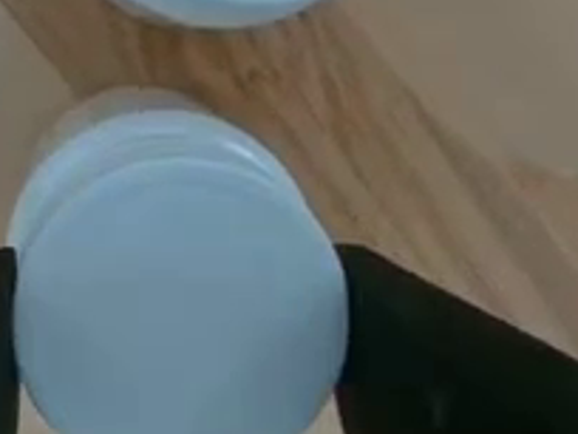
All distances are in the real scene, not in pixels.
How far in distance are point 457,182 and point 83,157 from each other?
0.291 ft

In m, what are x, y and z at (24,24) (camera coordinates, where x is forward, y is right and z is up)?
(0.152, -0.046, 0.033)

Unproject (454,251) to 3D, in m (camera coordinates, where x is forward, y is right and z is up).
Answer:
(0.177, 0.029, -0.006)

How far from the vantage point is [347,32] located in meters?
0.164

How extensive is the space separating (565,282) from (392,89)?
0.049 m

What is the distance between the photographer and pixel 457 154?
0.569ft

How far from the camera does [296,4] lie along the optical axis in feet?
0.305

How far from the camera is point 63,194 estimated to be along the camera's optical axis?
0.312 feet

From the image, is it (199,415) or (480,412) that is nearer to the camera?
(480,412)

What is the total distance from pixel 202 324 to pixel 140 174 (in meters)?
0.017

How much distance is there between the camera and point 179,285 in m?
0.094

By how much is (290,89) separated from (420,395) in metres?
0.088

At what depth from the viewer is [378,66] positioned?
16.7 centimetres

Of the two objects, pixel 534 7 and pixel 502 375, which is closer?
pixel 502 375

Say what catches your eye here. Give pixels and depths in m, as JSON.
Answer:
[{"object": "bottle", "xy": [179, 307], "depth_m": 0.095}]

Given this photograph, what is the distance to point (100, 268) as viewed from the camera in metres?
0.092

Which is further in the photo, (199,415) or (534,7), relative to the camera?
(534,7)

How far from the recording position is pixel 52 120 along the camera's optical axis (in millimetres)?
156
